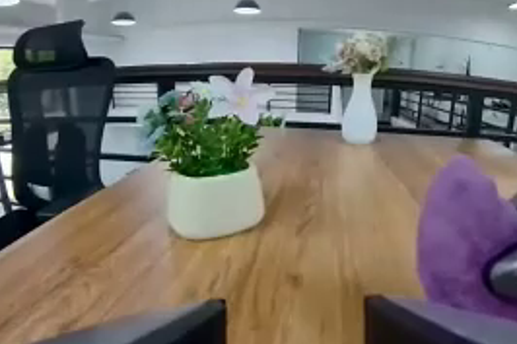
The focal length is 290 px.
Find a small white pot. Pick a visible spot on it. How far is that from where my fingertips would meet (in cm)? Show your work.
Where the fingertips would meet: at (307, 284), depth ≈ 11.0 cm
Small white pot: at (226, 205), depth ≈ 35.0 cm
Ahead = object depth - fingertip depth = 35.0 - 11.0 = 24.0 cm
Right of the fingertips ≈ -8.2 cm
Down from the fingertips ≈ 1.4 cm
Straight-line distance = √(ahead² + right² + down²) = √(24.0² + (-8.2)² + 1.4²) = 25.4 cm
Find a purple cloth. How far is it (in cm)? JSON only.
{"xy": [467, 224], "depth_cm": 15.3}
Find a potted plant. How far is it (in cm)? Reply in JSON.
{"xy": [205, 129], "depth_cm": 32.4}
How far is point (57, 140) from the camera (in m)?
0.92
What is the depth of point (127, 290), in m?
0.25
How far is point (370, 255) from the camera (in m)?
0.33
